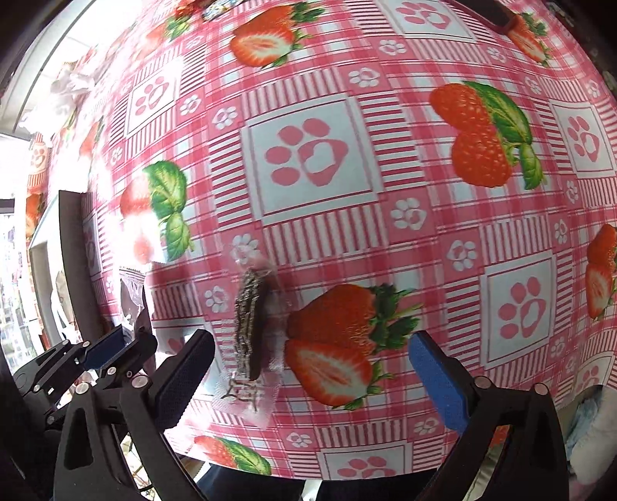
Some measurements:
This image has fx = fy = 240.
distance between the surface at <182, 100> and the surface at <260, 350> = 207 mm
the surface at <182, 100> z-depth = 142 mm
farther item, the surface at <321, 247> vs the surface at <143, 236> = the surface at <143, 236>
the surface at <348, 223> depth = 131 mm
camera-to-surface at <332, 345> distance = 141 mm
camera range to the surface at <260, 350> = 147 mm
